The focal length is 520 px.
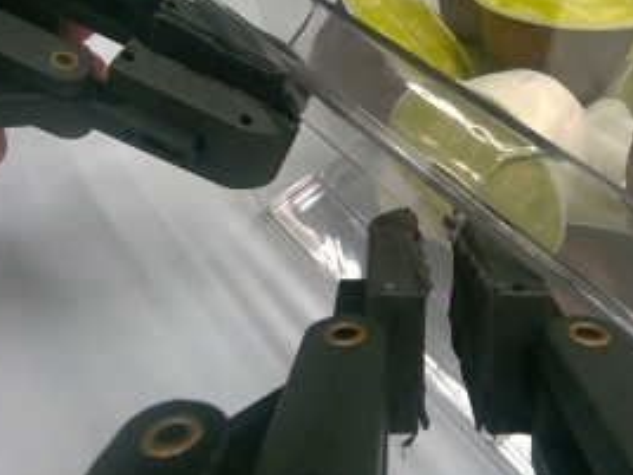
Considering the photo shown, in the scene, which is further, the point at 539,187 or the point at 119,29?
the point at 119,29

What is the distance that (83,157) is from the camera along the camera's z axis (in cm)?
26.8

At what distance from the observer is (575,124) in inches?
3.83

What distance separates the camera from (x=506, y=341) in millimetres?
70

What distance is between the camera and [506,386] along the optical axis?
0.072 m

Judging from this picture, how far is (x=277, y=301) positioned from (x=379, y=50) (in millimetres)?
116

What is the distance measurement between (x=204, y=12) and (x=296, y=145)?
120mm

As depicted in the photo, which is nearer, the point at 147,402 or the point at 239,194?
the point at 147,402

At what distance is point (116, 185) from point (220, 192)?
0.052 m

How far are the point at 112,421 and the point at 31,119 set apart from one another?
0.114 meters

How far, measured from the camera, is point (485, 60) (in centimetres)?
14.8

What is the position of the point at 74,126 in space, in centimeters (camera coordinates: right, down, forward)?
(-5.1, -2.4, 11.8)

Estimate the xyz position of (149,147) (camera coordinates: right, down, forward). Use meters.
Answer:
(-0.037, -0.020, 0.122)

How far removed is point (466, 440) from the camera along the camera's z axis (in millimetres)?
157

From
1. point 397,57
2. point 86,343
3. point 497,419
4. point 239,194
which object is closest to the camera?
point 497,419

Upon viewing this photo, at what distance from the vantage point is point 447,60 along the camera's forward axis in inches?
5.50

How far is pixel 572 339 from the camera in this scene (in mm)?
62

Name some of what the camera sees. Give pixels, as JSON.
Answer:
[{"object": "clear wall", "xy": [440, 249]}]
